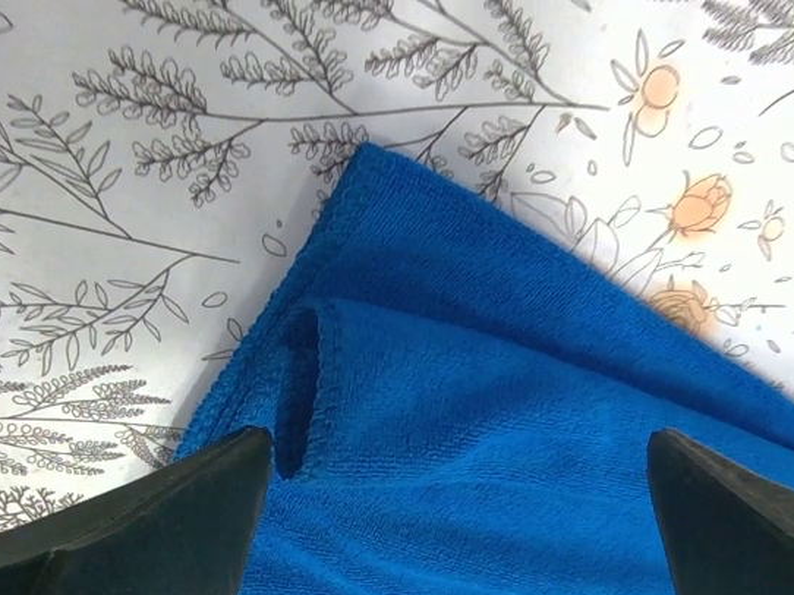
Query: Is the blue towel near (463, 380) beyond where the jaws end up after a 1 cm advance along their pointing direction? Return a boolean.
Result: True
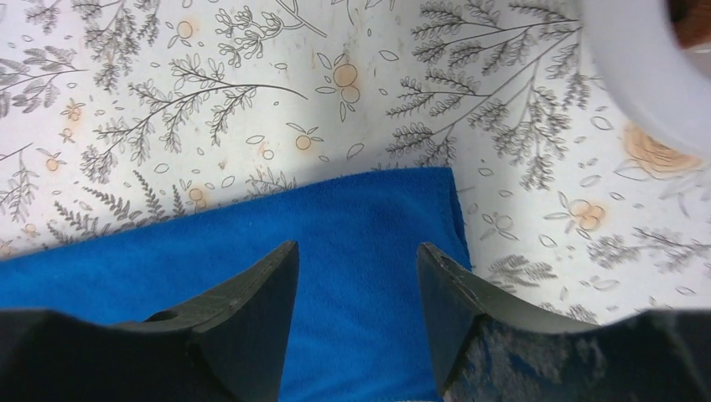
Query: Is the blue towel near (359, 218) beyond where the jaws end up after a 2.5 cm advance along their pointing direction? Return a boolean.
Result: True
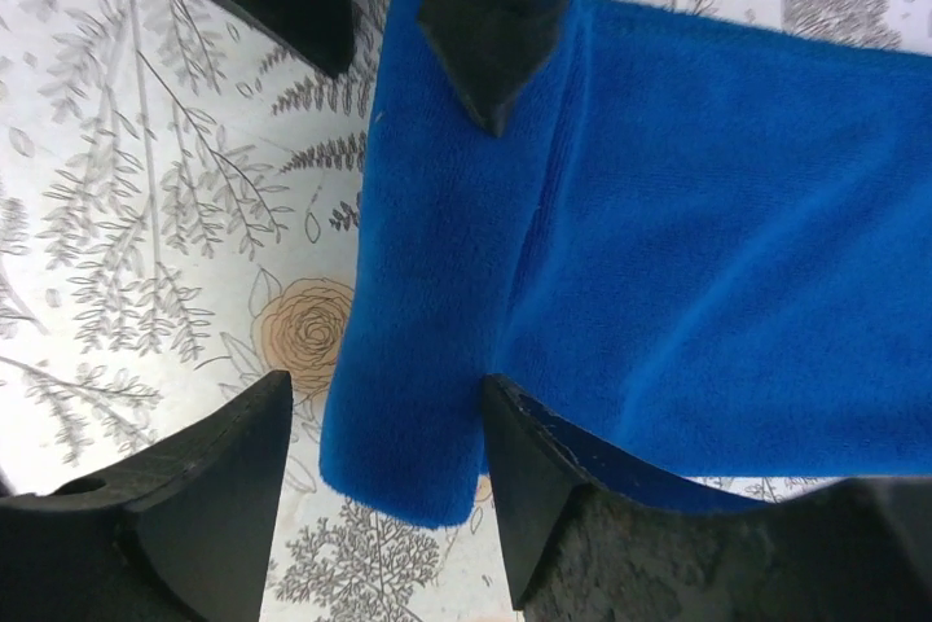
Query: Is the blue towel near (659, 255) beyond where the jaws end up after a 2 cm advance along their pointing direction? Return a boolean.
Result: True
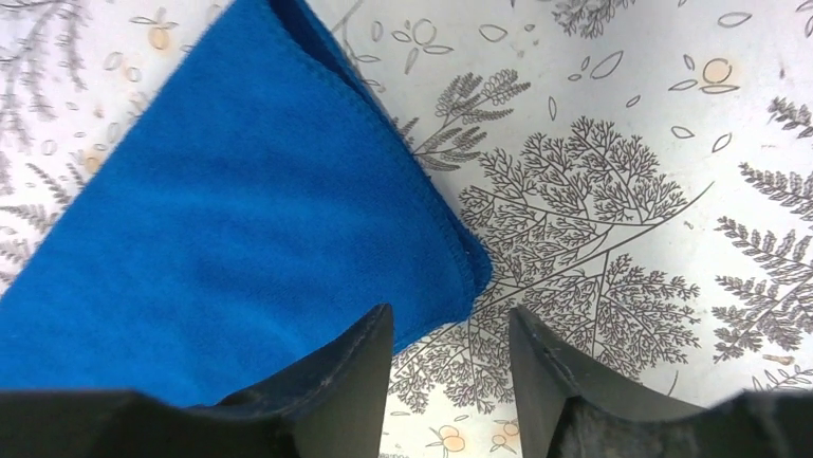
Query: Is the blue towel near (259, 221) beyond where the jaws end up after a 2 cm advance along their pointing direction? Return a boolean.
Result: True
